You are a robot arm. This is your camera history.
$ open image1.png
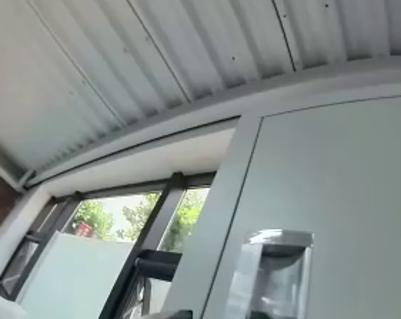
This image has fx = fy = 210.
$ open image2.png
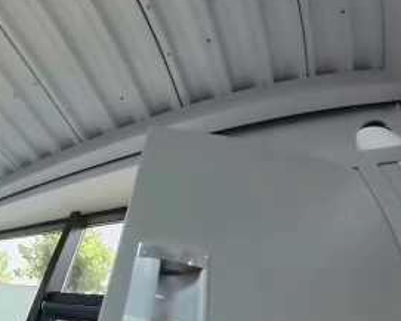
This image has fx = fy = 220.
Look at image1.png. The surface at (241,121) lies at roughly 253 mm from the camera.
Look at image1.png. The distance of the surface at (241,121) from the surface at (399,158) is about 168 mm.
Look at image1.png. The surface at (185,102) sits 1584 mm from the camera.
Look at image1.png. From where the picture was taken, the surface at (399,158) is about 114 mm away.
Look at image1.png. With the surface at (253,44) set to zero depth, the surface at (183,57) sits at 190 mm.
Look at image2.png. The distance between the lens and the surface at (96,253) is 1225 mm.
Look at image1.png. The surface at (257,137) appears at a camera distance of 211 mm.
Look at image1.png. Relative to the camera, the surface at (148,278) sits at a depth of 1117 mm.
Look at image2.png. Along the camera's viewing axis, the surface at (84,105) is 1316 mm out.
